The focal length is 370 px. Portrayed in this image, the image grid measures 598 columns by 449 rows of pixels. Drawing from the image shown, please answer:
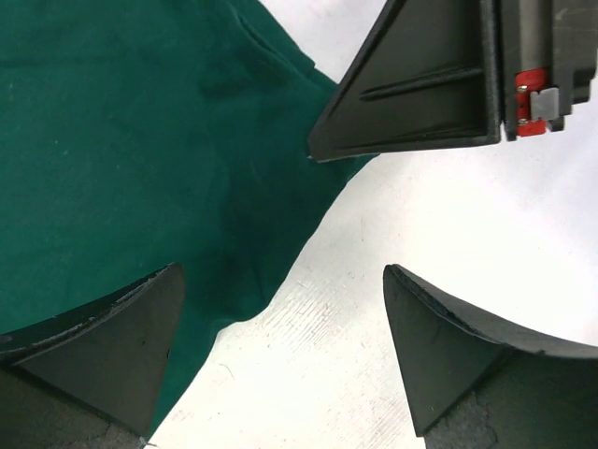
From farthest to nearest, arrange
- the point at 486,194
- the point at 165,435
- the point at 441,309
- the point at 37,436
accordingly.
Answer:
the point at 486,194, the point at 165,435, the point at 441,309, the point at 37,436

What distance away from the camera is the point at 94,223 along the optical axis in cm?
25.7

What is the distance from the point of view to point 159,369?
0.12 m

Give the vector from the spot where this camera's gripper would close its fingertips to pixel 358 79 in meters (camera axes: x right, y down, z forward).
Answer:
(0.030, -0.079, 0.001)

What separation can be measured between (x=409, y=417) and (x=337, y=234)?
0.627 ft

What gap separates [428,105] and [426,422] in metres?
0.11

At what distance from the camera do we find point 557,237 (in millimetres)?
386

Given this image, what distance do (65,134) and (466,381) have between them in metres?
0.28

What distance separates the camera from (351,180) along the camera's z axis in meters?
0.35

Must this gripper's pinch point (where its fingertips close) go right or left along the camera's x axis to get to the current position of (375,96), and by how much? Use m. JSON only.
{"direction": "right", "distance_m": 0.037}

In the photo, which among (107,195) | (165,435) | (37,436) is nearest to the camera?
(37,436)

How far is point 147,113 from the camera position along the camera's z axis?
269 millimetres

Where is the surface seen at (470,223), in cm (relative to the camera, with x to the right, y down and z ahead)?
(17.4, -0.6, 36.7)

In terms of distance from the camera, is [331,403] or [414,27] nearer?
[414,27]

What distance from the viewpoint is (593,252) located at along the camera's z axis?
15.53 inches

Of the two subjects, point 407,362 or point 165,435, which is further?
point 165,435

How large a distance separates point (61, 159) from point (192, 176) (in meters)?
0.09

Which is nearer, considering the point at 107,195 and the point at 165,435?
the point at 107,195

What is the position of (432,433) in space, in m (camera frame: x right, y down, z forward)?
(0.037, 0.056, 0.100)

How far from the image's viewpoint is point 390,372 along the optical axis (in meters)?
0.35

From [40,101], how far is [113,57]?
0.192 feet

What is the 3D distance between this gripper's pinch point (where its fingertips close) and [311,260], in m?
0.19

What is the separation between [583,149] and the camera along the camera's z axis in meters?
0.39

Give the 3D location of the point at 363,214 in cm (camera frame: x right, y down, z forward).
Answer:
(6.3, -1.3, 34.6)

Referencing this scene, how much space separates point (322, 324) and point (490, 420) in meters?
0.27

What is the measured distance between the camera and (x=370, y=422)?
34.5 cm

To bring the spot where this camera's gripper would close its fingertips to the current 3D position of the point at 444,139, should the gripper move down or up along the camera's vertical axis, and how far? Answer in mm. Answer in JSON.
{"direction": "up", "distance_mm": 51}
